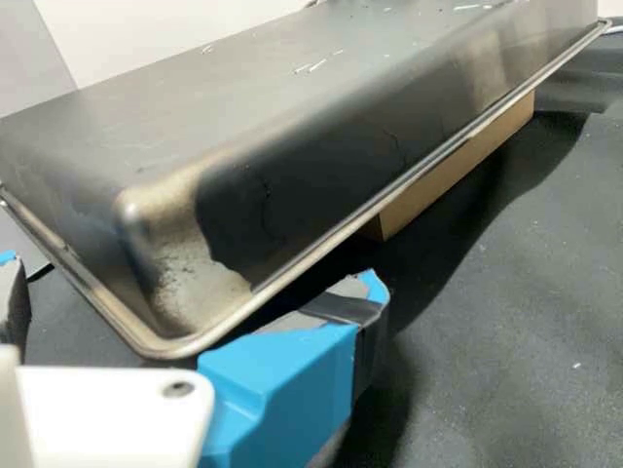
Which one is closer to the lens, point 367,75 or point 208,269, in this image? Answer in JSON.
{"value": "point 208,269"}
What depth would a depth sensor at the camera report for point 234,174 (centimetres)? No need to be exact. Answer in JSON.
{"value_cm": 13}
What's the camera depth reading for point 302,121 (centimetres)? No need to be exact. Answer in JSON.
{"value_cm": 15}
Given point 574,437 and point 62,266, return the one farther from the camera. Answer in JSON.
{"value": "point 62,266"}
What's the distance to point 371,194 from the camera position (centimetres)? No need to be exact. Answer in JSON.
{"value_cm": 17}
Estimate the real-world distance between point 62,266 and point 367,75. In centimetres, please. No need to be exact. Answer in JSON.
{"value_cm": 15}
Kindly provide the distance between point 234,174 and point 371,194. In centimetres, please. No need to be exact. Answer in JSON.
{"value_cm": 6}
